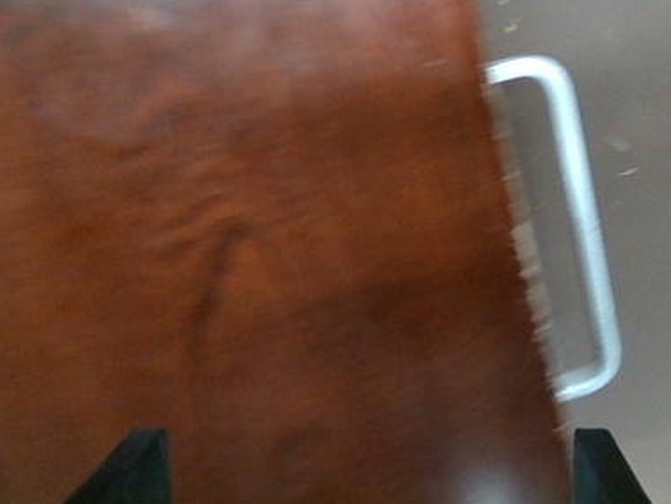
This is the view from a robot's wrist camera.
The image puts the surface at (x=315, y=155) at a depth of 240 millimeters.
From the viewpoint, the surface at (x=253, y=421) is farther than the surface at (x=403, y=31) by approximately 62 millimeters.
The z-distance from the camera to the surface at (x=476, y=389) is 271 millimeters.
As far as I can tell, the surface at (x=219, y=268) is 259 millimeters from the camera.
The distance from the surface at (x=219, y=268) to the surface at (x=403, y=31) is 108 millimeters.
